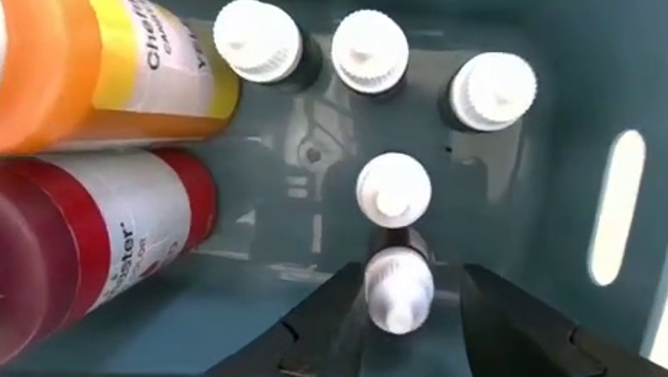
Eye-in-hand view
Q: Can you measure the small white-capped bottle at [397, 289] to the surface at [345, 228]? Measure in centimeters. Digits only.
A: 4.2
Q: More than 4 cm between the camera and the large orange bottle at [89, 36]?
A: yes
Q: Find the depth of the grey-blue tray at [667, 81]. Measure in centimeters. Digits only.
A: 8.3
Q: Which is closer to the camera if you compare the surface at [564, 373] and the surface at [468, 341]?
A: surface at [564, 373]
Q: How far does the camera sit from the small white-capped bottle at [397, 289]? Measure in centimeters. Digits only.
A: 10.5
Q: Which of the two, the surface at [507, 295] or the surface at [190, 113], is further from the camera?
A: surface at [190, 113]
